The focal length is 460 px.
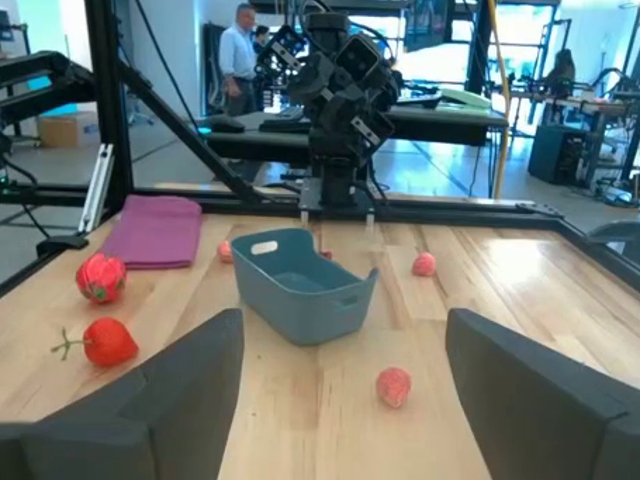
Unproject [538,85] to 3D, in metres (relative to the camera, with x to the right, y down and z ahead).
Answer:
(2.150, -1.528, 4.544)

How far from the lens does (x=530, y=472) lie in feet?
0.243

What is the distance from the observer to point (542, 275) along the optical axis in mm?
595

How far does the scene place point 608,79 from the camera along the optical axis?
14.199ft

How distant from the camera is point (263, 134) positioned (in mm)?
1205

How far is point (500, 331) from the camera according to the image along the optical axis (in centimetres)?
9.1

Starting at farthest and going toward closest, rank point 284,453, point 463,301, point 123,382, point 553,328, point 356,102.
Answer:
1. point 356,102
2. point 463,301
3. point 553,328
4. point 284,453
5. point 123,382

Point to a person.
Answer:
(238,45)

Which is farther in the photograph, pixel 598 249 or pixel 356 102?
pixel 598 249

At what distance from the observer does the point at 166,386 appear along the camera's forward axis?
0.218 ft

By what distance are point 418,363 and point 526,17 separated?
4983 millimetres

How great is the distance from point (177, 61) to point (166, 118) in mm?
5058

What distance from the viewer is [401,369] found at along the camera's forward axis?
14.02 inches

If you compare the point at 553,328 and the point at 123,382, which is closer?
the point at 123,382

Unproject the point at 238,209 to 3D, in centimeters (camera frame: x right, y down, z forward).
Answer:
(-13.8, -5.2, 76.4)

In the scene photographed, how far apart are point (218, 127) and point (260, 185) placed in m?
0.406

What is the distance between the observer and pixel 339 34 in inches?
23.92

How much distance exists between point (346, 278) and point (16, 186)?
25.79 inches
